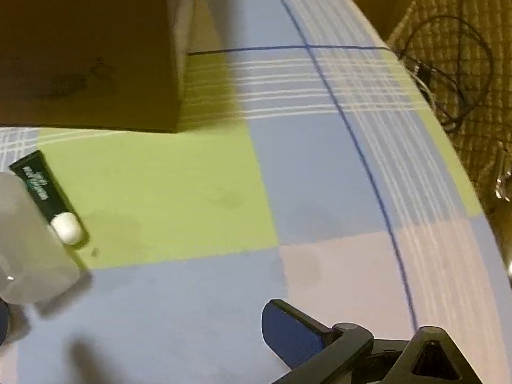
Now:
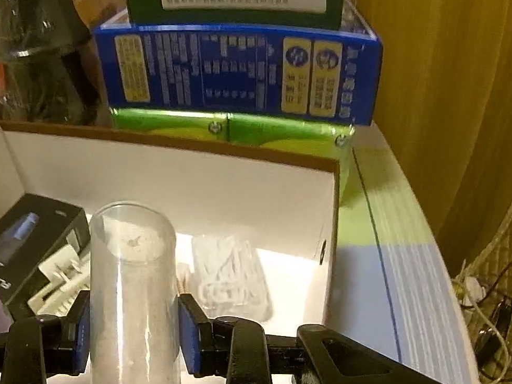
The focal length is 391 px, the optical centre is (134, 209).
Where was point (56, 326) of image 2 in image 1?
on the gripper
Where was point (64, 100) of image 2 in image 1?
out of view
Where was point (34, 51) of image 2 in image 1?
out of view
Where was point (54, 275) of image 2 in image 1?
out of view
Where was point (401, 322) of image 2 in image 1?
out of view
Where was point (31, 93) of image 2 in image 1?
out of view
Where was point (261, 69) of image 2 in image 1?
out of view
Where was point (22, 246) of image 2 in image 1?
out of view
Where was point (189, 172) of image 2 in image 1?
out of view
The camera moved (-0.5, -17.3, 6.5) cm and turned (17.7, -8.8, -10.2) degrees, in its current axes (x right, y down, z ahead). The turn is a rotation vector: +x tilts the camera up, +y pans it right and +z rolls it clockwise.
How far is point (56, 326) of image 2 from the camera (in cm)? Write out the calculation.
In image 1: it moves with the camera, so can't triangulate
Depth ≈ 9.8 cm
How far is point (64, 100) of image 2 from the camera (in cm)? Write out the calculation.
In image 1: out of view, so can't triangulate
Depth ≈ 42.6 cm
